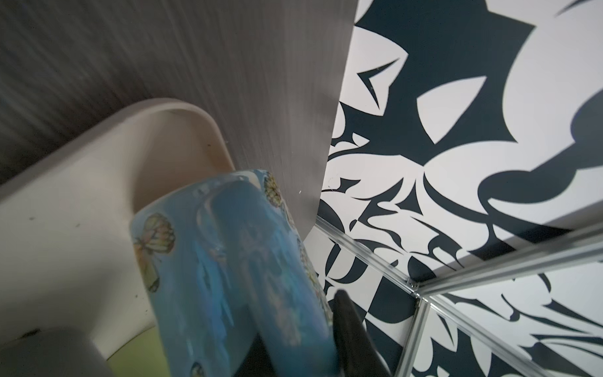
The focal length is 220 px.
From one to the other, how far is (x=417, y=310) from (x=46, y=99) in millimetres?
914

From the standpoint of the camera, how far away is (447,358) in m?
0.69

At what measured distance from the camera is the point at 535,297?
46.6cm

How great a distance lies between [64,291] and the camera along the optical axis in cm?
11.6

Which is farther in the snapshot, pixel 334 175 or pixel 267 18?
pixel 334 175

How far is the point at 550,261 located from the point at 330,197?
0.47 m

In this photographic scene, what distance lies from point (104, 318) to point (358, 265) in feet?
2.57

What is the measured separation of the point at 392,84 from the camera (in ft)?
1.06

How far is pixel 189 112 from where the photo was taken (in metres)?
0.12

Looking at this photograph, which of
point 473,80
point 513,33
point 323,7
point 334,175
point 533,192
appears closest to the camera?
point 323,7

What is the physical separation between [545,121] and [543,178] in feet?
0.31

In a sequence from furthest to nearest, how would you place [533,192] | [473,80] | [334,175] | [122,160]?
1. [334,175]
2. [533,192]
3. [473,80]
4. [122,160]

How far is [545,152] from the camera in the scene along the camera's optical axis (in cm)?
27.6

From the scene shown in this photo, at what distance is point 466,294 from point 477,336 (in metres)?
0.21

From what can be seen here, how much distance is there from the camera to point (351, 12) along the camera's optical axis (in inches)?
9.09

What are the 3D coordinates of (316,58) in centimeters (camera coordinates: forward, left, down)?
(21.7, -1.5, -12.3)

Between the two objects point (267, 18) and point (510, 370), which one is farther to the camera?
point (510, 370)

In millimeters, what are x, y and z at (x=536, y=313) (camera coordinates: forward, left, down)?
(503, -539, 268)

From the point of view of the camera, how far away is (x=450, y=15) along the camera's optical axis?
229 millimetres

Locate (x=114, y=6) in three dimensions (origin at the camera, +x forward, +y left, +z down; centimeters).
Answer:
(7.7, 6.6, -6.0)

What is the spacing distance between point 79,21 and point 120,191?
0.221ft

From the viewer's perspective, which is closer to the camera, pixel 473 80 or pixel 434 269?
pixel 473 80

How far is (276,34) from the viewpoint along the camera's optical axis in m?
0.15
